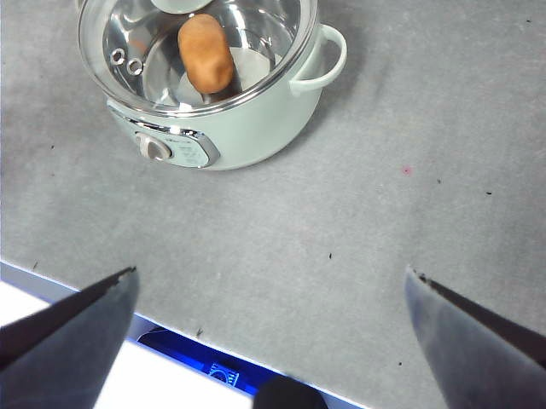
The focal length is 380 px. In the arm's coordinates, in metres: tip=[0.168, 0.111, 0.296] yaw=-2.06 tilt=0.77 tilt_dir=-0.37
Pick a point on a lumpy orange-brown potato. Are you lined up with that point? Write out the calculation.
Lumpy orange-brown potato: pixel (206, 54)
Spot straight below the gripper: (308, 333)
Offset right in the picture ≈ -0.095 m
Offset up in the picture ≈ 0.263 m
Picture right, in the arm's axes = (cos(yaw), sin(yaw)) = (cos(-2.06), sin(-2.06)) = (-0.470, -0.883)
Picture up, in the arm's axes = (-sin(yaw), cos(yaw)) = (0.883, -0.470)
Move = offset right × picture right + offset up × picture up = -0.095 × (-0.470, -0.883) + 0.263 × (0.883, -0.470) = (0.277, -0.040) m
New position = tip + move = (0.168, 0.111) + (0.277, -0.040) = (0.445, 0.071) m
Length of the move = √(0.277² + (-0.040)²) = 0.280 m
Lined up (within 0.02 m)? 0.280 ≥ 0.02, so no
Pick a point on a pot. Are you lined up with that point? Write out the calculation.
Pot: pixel (179, 127)
Spot straight below the gripper: (308, 333)
Offset right in the picture ≈ -0.112 m
Offset up in the picture ≈ 0.175 m
Picture right, in the arm's axes = (cos(yaw), sin(yaw)) = (cos(-2.06), sin(-2.06)) = (-0.470, -0.883)
Picture up, in the arm's axes = (-sin(yaw), cos(yaw)) = (0.883, -0.470)
Move = offset right × picture right + offset up × picture up = -0.112 × (-0.470, -0.883) + 0.175 × (0.883, -0.470) = (0.207, 0.017) m
New position = tip + move = (0.168, 0.111) + (0.207, 0.017) = (0.375, 0.128) m
Length of the move = √(0.207² + 0.017²) = 0.208 m
Lined up (within 0.02 m)? 0.208 ≥ 0.02, so no
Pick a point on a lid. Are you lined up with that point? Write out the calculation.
Lid: pixel (128, 37)
Spot straight below the gripper: (308, 333)
Offset right in the picture ≈ -0.184 m
Offset up in the picture ≈ 0.296 m
Picture right, in the arm's axes = (cos(yaw), sin(yaw)) = (cos(-2.06), sin(-2.06)) = (-0.470, -0.883)
Picture up, in the arm's axes = (-sin(yaw), cos(yaw)) = (0.883, -0.470)
Move = offset right × picture right + offset up × picture up = -0.184 × (-0.470, -0.883) + 0.296 × (0.883, -0.470) = (0.348, 0.023) m
New position = tip + move = (0.168, 0.111) + (0.348, 0.023) = (0.516, 0.134) m
Length of the move = √(0.348² + 0.023²) = 0.349 m
Lined up (within 0.02 m)? 0.349 ≥ 0.02, so no
